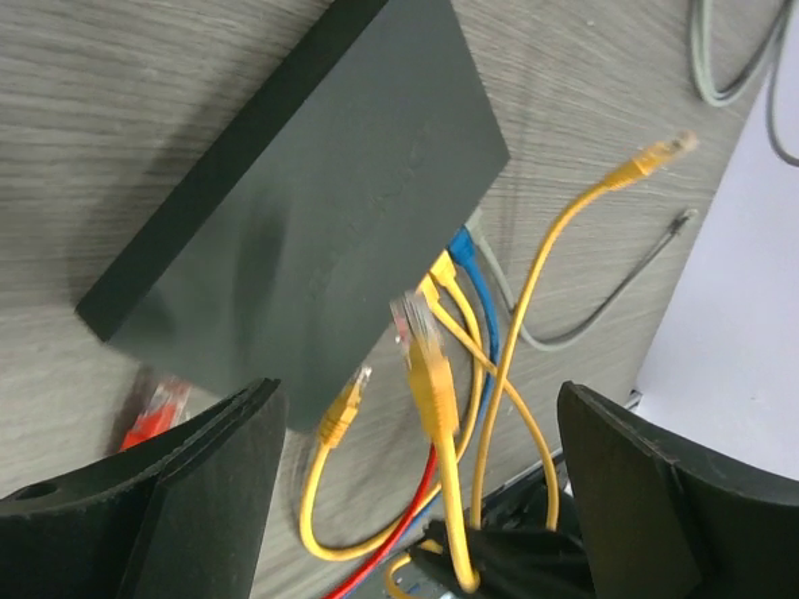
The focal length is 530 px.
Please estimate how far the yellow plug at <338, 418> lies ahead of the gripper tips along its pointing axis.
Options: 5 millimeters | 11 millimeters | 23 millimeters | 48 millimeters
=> 48 millimeters
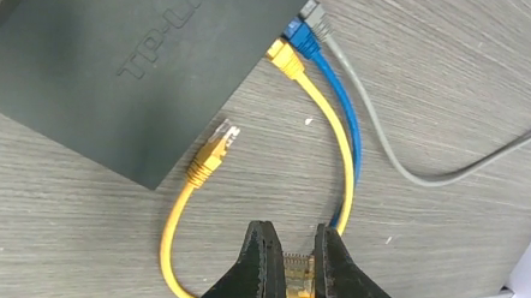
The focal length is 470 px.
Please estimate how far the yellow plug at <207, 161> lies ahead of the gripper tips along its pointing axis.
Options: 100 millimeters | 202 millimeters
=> 100 millimeters
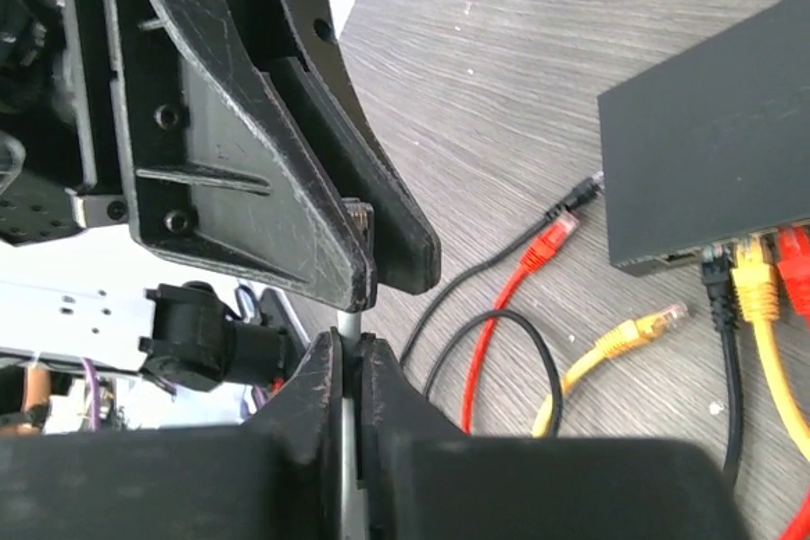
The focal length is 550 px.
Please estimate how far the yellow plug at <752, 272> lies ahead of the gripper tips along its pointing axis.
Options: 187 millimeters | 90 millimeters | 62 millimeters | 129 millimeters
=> 62 millimeters
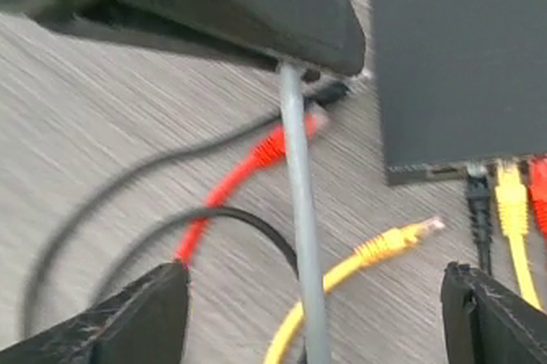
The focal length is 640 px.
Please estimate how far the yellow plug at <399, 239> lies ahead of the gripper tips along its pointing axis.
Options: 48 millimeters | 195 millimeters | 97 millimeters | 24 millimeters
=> 97 millimeters
